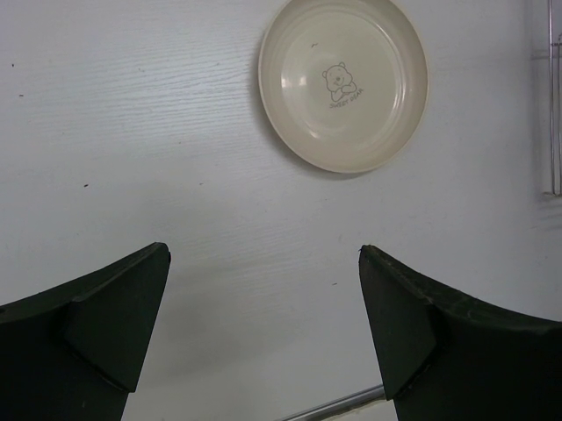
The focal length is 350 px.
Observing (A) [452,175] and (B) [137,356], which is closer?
(B) [137,356]

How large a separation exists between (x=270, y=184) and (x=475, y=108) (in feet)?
0.938

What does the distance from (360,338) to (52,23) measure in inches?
18.39

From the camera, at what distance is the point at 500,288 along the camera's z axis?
47.7 cm

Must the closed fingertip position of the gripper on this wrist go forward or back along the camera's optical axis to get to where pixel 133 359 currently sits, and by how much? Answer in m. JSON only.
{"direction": "back", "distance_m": 0.033}

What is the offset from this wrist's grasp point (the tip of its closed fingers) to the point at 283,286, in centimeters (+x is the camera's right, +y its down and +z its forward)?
(1.5, 6.6, 24.5)

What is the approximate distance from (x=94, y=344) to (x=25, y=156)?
0.989 feet

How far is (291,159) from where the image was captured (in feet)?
1.250

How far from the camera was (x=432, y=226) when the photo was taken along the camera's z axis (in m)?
0.437

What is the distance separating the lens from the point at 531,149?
464 millimetres

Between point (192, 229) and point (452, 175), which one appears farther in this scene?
point (452, 175)

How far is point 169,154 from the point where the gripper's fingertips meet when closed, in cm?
23.5

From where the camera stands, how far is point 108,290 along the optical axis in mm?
100

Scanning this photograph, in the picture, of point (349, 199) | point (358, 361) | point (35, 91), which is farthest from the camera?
point (358, 361)

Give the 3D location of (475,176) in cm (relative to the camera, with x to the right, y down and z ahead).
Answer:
(26.2, -4.8, 44.6)

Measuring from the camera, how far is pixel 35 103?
313 millimetres

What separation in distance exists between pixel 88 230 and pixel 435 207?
40.1cm

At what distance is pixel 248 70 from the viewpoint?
0.358 m

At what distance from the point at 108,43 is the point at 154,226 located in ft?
0.592

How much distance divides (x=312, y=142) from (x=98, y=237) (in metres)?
0.243

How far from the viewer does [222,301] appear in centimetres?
37.9

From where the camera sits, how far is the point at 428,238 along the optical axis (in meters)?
0.437

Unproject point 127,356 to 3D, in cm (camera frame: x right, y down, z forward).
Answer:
(-4.8, 4.7, 11.2)

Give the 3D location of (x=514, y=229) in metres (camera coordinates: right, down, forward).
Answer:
(0.332, 0.021, 0.472)

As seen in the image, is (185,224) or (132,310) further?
(185,224)

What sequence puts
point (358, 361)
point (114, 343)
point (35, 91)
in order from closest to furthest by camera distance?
point (114, 343), point (35, 91), point (358, 361)

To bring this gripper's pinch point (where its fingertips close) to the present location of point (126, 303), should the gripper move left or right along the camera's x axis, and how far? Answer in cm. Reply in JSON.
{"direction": "left", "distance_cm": 4.3}
